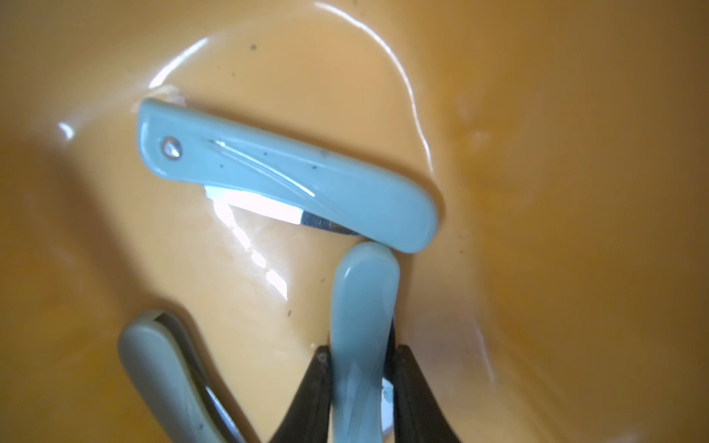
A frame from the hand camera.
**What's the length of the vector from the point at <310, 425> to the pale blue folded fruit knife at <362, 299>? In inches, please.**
1.3 inches.

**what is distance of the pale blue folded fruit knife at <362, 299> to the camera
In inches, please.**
3.2 inches.

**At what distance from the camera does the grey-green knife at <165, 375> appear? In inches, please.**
3.5 inches.

